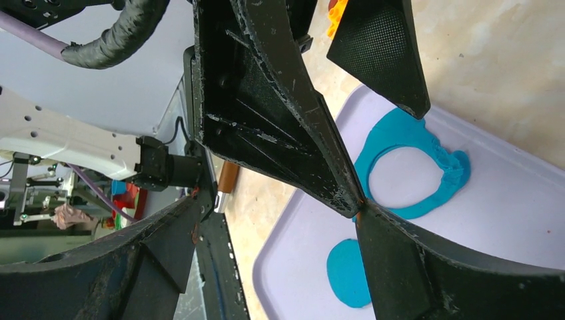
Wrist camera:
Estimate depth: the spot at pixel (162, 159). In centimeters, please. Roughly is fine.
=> 52
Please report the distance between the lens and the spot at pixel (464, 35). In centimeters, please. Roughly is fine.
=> 24
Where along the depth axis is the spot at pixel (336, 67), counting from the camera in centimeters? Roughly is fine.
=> 34
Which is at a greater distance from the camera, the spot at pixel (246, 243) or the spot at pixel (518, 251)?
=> spot at pixel (246, 243)
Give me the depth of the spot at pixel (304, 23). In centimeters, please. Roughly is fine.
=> 18
